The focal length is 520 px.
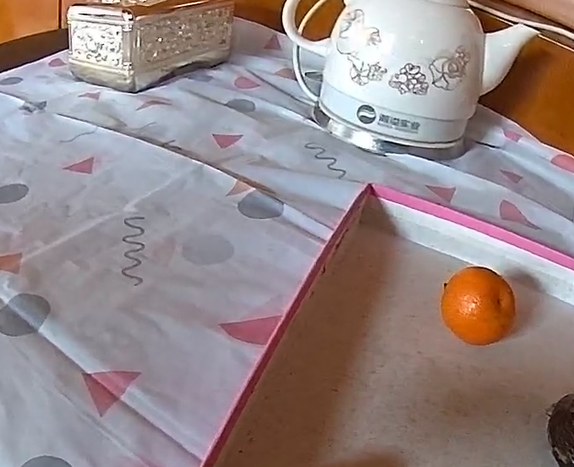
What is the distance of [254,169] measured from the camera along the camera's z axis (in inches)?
15.46

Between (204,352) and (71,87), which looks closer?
(204,352)

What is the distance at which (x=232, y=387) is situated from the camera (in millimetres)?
219

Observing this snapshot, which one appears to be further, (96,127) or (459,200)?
(96,127)

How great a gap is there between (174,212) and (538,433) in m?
0.252

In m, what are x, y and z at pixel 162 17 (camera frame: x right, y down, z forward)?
(-0.130, -0.239, 0.515)

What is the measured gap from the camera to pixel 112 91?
52.5 cm

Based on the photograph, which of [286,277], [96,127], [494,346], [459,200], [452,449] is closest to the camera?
[452,449]

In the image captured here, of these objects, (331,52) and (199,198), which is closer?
(199,198)

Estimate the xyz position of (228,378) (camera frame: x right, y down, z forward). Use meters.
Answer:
(-0.026, 0.064, 0.223)

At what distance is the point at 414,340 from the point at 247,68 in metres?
0.453

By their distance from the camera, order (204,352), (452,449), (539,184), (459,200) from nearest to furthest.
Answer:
(452,449)
(204,352)
(459,200)
(539,184)

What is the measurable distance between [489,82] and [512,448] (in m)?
0.358

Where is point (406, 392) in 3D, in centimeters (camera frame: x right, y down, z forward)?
(5.5, 7.2, 22.6)

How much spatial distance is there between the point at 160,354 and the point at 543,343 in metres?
0.213

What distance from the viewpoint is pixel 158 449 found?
186mm

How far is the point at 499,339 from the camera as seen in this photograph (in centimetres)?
25.3

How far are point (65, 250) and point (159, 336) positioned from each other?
95mm

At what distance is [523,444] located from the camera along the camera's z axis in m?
0.209

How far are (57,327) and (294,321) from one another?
11.6 centimetres

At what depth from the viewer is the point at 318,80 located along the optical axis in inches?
21.72

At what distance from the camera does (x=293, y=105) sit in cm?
52.6

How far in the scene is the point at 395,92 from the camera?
43.6 centimetres
